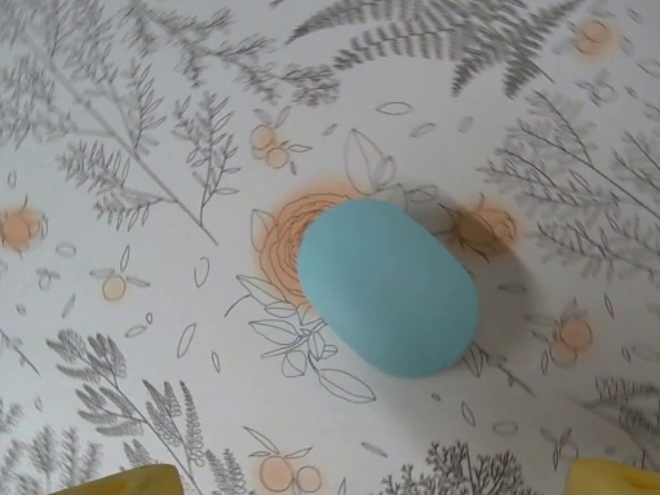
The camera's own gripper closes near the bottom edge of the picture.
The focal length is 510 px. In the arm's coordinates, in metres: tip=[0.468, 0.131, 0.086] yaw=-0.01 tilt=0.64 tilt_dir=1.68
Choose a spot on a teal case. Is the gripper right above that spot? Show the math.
Teal case: pixel (389, 306)
Where the gripper would land: (391, 448)
Gap right in the picture ~ 0.002 m
Gap up in the picture ~ 0.042 m
Picture right, in the arm's axes = (cos(yaw), sin(yaw)) = (cos(-0.01), sin(-0.01)) = (1.000, -0.010)
Picture up, in the arm's axes = (-sin(yaw), cos(yaw)) = (0.010, 1.000)
Move = gap right * picture right + gap up * picture up = 0.002 * (1.000, -0.010) + 0.042 * (0.010, 1.000) = (0.002, 0.042) m
Goal = tip + move = (0.468, 0.131) + (0.002, 0.042) = (0.470, 0.173) m
Length of the move = sqrt(0.002**2 + 0.042**2) = 0.042 m
Lined up (within 0.02 m)? 0.042 >= 0.02, so no
